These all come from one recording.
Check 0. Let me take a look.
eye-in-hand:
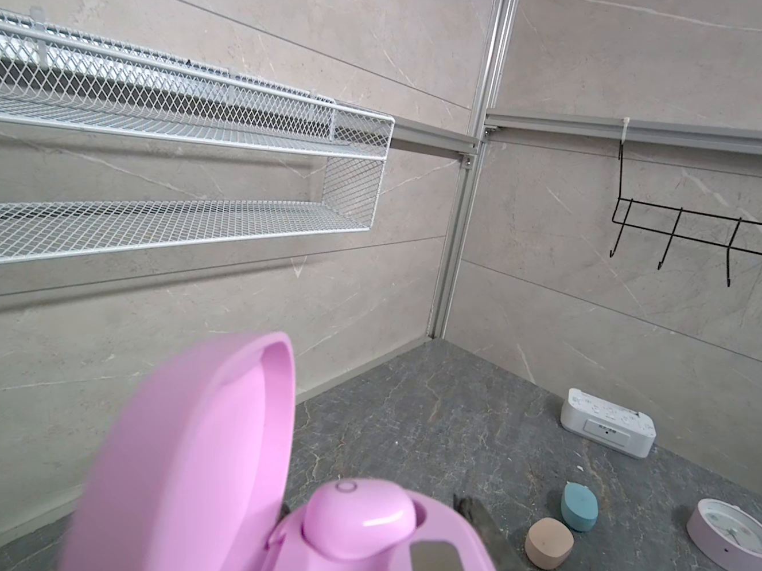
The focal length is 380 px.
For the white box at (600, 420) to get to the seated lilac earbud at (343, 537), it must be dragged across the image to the left.
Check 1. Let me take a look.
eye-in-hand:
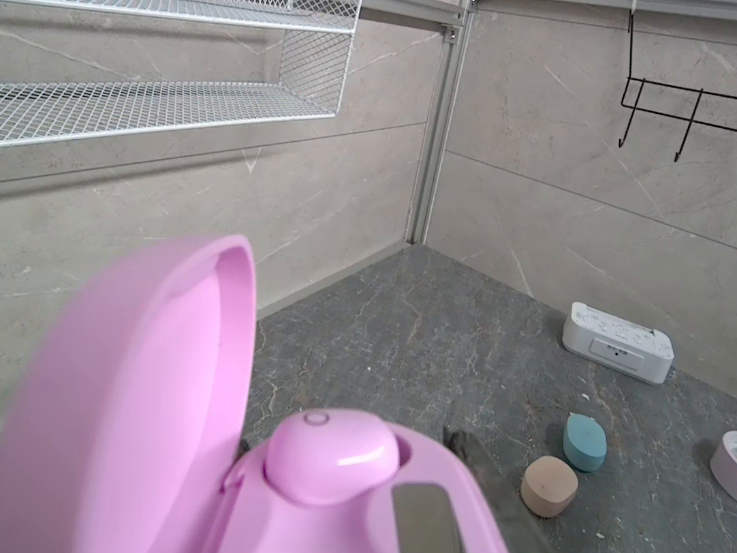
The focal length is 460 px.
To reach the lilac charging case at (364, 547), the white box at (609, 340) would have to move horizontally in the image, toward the left.
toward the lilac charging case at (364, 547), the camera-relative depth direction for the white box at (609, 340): closer
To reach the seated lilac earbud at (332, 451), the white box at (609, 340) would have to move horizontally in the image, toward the left.
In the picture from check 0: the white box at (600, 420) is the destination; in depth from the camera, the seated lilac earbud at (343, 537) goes farther
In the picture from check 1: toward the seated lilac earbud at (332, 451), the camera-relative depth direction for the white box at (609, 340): closer
